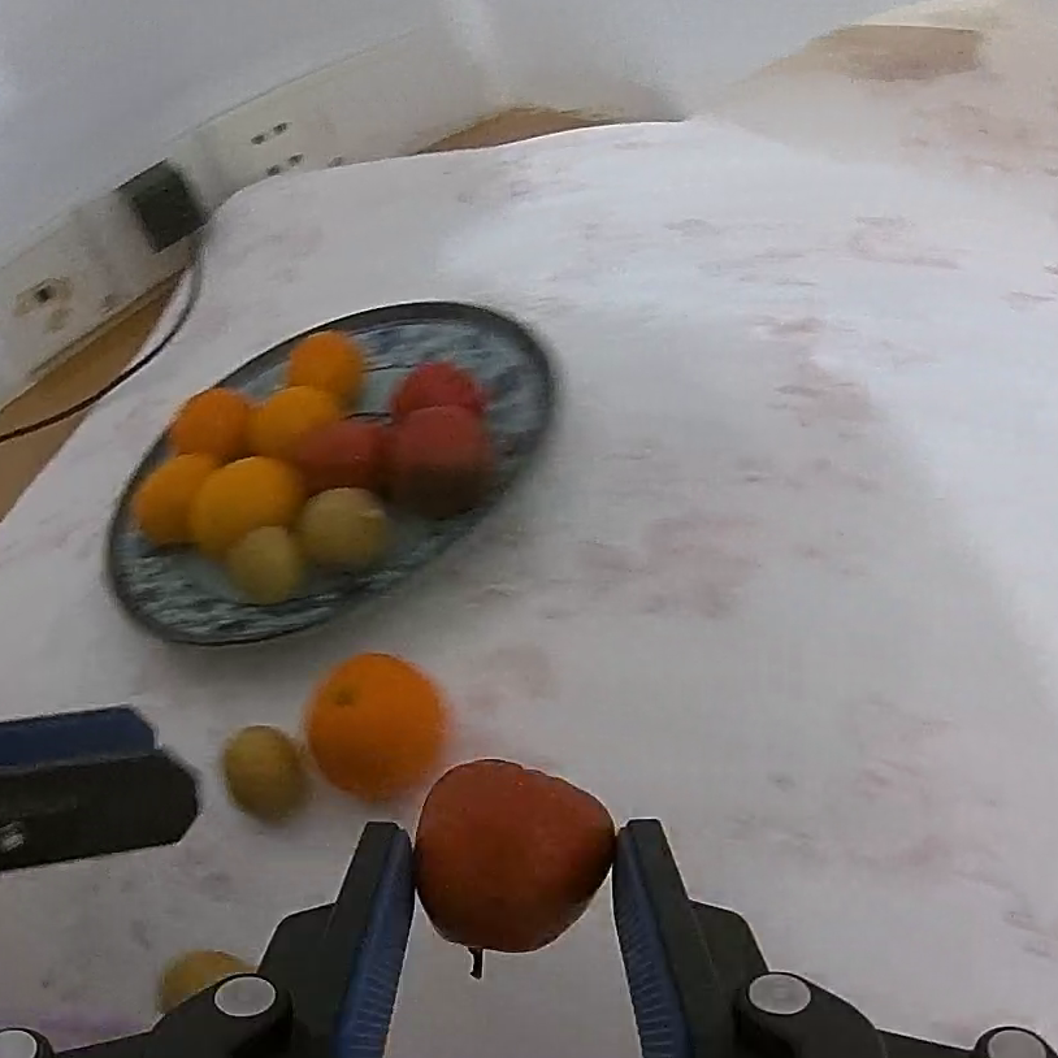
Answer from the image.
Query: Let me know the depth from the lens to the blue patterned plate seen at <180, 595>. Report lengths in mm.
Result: 257
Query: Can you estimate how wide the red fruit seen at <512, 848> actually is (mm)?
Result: 28
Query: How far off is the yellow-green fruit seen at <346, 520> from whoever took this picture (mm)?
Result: 229
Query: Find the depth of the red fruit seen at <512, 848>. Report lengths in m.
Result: 0.111
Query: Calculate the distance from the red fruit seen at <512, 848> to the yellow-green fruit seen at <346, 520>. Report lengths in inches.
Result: 5.7
